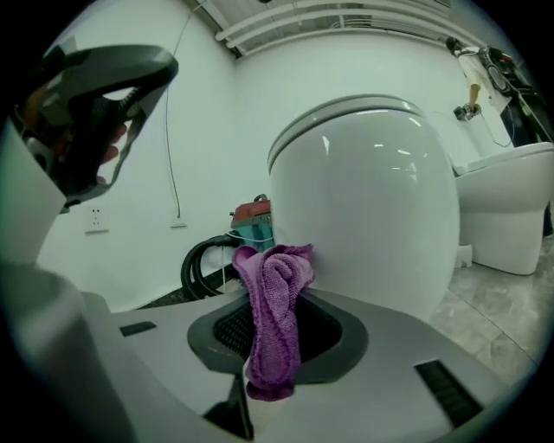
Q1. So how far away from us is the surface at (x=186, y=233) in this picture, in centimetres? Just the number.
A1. 55.4

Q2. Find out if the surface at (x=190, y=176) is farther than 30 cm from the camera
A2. yes

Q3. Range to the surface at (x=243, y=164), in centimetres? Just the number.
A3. 106.5

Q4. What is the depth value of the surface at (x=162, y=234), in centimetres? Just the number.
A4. 44.4

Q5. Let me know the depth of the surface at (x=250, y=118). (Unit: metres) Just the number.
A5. 1.019

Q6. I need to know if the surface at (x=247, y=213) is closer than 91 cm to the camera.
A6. yes

